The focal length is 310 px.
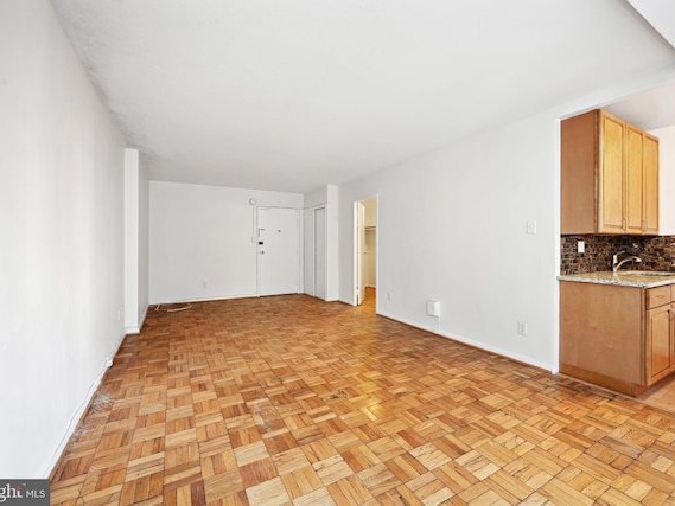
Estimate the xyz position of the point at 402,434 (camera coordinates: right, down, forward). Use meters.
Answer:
(0.37, 1.03, 1.77)

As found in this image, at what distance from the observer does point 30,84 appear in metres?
1.37

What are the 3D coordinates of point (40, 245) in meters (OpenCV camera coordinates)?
(-1.33, -0.03, 1.46)

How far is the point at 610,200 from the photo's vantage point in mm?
2507

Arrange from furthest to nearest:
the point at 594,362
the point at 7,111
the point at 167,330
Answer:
the point at 167,330
the point at 594,362
the point at 7,111

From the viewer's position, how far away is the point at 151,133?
3329 mm

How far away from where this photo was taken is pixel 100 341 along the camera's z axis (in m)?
2.56

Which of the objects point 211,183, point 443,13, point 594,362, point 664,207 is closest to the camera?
point 443,13

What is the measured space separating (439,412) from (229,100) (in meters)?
2.73

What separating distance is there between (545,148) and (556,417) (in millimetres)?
2095

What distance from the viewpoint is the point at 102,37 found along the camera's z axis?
180cm

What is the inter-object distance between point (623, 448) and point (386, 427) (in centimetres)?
125

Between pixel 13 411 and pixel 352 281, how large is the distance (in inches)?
180

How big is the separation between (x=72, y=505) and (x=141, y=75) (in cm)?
243

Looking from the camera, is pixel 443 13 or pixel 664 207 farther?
pixel 664 207

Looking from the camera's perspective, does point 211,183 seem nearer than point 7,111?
No

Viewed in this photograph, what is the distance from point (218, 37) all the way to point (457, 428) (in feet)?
8.50

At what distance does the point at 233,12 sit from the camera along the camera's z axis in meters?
1.55

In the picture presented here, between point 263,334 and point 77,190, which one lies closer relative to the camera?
point 77,190

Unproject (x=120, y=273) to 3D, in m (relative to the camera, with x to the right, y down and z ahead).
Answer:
(-2.33, 0.22, 3.47)

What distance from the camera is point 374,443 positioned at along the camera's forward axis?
5.55ft

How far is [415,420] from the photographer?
191 centimetres

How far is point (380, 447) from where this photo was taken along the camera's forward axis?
1661mm
